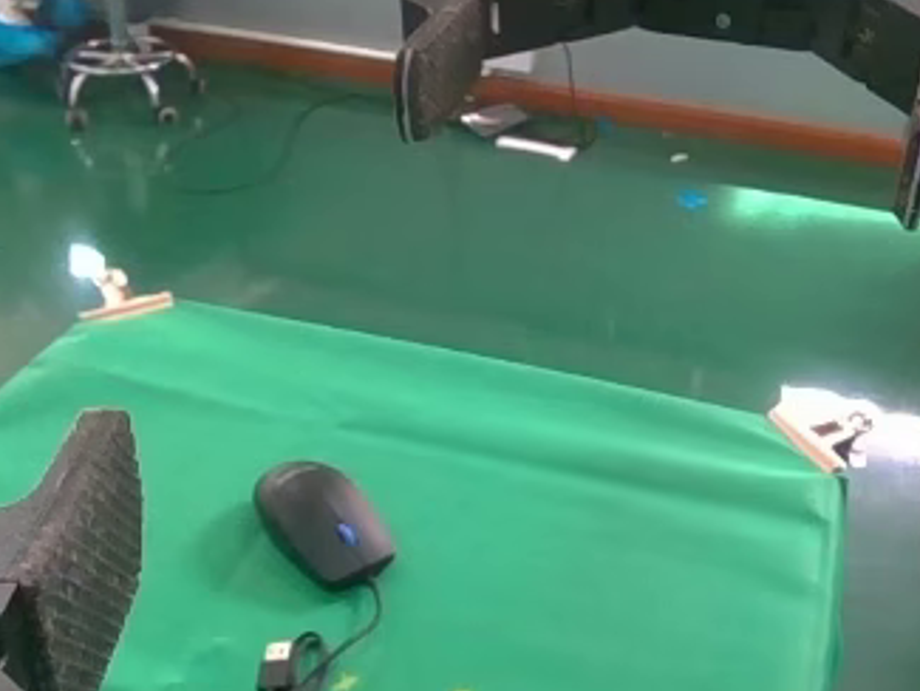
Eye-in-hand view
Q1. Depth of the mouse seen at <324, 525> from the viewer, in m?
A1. Looks like 0.732 m.

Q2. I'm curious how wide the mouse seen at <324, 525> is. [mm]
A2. Looks like 58 mm.

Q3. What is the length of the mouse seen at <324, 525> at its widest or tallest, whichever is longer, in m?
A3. Roughly 0.087 m.

